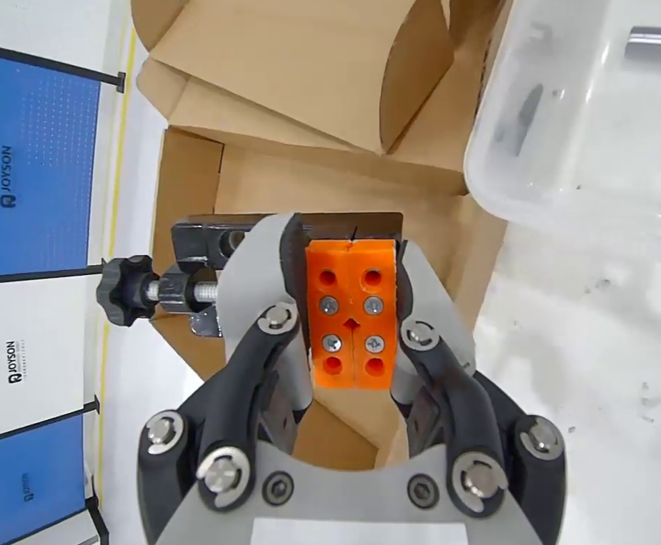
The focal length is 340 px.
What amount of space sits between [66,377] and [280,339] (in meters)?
3.454

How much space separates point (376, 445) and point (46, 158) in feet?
9.226

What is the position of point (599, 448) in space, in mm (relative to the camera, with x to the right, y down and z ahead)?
(143, 94, 174)

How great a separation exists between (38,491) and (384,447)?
12.903ft

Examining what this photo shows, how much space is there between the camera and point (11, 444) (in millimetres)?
2541

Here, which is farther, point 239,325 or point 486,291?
point 486,291

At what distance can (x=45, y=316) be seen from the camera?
8.165 ft

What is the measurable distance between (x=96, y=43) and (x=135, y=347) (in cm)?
196.3

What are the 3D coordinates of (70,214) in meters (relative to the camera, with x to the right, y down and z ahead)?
(-1.846, -0.408, 2.383)

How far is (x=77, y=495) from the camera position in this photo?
10.045 feet

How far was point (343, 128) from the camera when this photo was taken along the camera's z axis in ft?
0.581

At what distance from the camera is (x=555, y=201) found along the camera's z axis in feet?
0.580

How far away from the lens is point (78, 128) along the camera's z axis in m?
2.197

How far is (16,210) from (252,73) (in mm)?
2774

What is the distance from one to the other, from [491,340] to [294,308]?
0.162m

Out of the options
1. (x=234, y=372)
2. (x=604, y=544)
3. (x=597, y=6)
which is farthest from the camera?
(x=604, y=544)

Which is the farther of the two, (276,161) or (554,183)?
(276,161)

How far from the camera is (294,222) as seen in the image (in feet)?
0.368

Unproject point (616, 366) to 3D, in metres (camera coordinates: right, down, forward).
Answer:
(0.146, 0.049, 0.166)

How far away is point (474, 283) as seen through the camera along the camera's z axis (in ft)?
0.592

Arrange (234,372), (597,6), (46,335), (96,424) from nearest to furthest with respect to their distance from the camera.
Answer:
1. (234,372)
2. (597,6)
3. (46,335)
4. (96,424)

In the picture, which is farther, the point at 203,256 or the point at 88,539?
the point at 88,539

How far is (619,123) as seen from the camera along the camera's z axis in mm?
155
